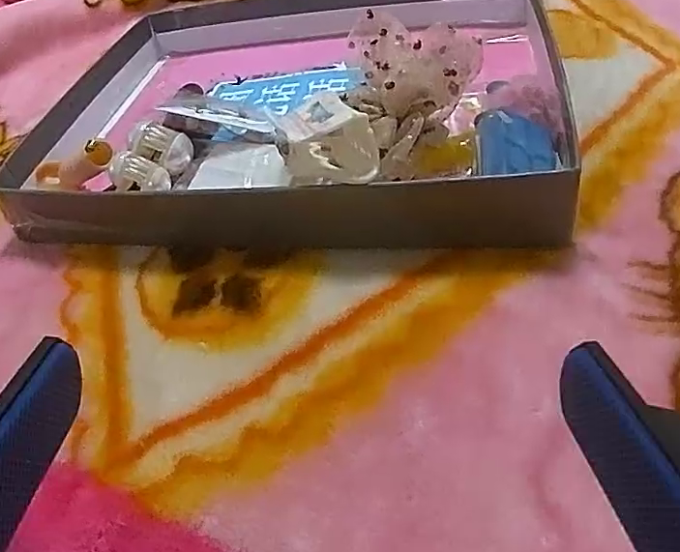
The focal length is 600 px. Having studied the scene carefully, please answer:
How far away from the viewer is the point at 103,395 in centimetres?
23.2

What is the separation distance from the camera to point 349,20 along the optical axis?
0.407 m

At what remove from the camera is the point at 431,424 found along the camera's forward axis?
0.197 metres

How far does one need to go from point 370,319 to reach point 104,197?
0.451 ft

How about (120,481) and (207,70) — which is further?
(207,70)

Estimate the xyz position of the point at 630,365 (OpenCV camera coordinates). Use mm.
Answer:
(102, 35, 192)

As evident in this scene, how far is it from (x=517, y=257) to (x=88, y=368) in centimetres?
19.0

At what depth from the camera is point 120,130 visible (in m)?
0.379

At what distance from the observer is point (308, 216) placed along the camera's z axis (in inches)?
9.87

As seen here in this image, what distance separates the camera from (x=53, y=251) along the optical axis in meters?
0.300

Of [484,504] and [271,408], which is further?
[271,408]

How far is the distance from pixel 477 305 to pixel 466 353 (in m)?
0.023

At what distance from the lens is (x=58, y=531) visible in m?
0.189

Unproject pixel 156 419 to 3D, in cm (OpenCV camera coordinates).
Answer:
(-7.0, 5.7, 21.7)

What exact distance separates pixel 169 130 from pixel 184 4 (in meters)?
0.315

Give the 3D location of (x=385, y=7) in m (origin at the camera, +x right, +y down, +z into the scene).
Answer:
(0.034, -0.193, 0.397)

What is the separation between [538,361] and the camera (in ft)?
0.669

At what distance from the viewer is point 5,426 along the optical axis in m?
0.084

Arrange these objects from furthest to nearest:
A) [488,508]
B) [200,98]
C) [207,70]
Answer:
1. [207,70]
2. [200,98]
3. [488,508]

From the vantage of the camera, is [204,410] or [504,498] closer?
[504,498]

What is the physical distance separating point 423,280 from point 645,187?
4.66 inches

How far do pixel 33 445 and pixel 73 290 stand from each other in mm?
200

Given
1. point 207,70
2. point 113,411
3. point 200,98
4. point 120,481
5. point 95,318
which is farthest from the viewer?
point 207,70
